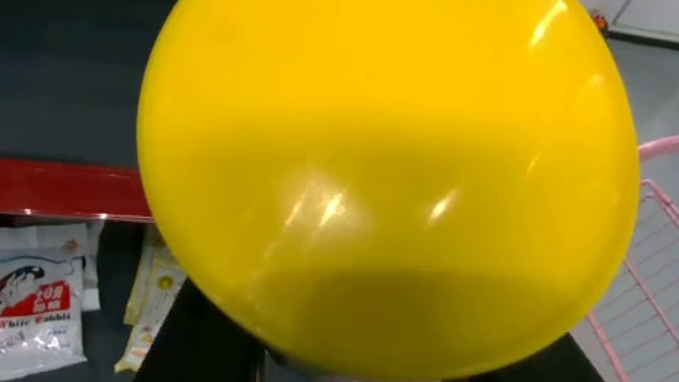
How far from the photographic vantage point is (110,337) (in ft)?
2.175

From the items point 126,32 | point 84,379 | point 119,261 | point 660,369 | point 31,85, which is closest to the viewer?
point 31,85

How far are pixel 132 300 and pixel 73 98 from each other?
0.412m

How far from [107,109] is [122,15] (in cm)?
18.2

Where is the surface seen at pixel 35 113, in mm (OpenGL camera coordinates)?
(-239, 61, -358)

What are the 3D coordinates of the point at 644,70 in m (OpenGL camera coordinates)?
(2.056, 0.813, -3.378)

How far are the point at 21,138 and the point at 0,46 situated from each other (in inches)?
5.78

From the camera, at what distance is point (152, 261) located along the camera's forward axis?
74.1 cm

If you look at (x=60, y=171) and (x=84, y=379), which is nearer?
(x=60, y=171)

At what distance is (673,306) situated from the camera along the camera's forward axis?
1.808 m

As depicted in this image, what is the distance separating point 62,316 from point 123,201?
1.331ft

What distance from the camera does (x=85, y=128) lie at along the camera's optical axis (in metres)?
0.358

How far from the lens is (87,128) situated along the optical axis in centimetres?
35.9

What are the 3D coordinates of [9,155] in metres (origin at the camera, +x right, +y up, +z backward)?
(-0.232, 0.025, -0.318)

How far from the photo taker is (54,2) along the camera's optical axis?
49.3 centimetres

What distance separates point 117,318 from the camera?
68.4 cm

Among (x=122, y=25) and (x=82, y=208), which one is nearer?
(x=82, y=208)

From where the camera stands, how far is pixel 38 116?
0.356m

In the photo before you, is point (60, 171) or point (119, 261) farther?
point (119, 261)

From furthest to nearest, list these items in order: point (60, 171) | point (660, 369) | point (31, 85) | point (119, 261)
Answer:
point (660, 369), point (119, 261), point (31, 85), point (60, 171)

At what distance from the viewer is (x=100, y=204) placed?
338 mm

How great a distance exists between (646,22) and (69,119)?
4335mm

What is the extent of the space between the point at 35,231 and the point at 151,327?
0.229m
